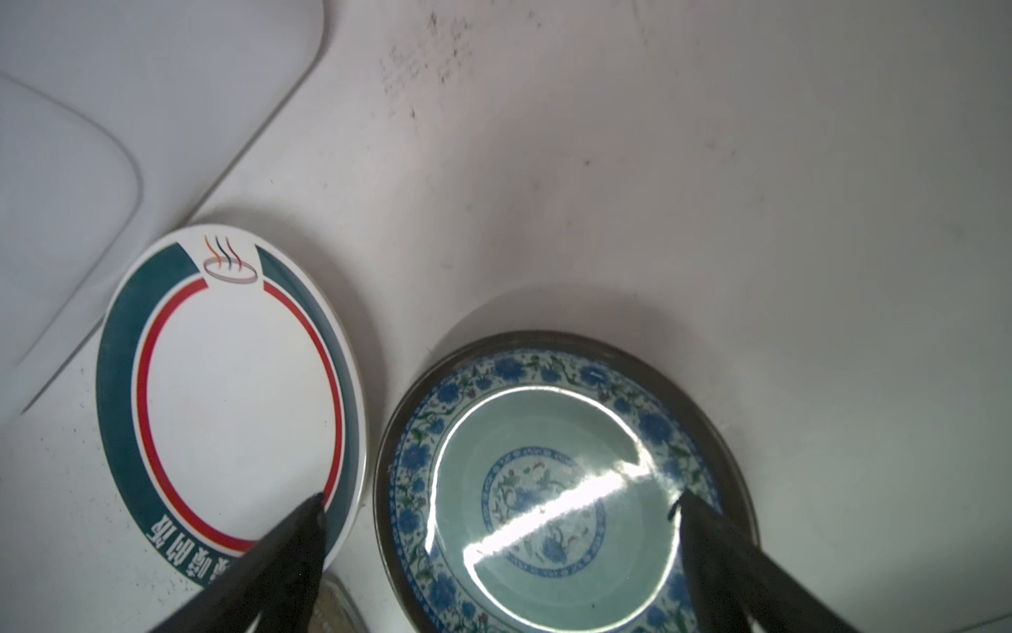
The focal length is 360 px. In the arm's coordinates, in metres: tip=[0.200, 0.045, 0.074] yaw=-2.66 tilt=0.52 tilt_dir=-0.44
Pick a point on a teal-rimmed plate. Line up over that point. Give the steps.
Teal-rimmed plate: at (230, 395)
Spot straight below the gripper: (545, 431)
Gap right in the picture ≈ -0.174 m
Gap up in the picture ≈ 0.001 m
Picture right, in the arm's axes = (cos(yaw), sin(yaw)) = (cos(-2.66), sin(-2.66)) = (-0.886, -0.463)
Picture up, in the arm's axes = (-sin(yaw), cos(yaw)) = (0.463, -0.886)
Move = gap right * picture right + gap up * picture up = -0.174 * (-0.886, -0.463) + 0.001 * (0.463, -0.886) = (0.155, 0.080) m
Goal = tip + move = (0.200, 0.045) + (0.155, 0.080) = (0.355, 0.125) m
Distance to move = sqrt(0.155^2 + 0.080^2) = 0.174 m
Lined up already (within 0.02 m)? 0.174 >= 0.02, so no
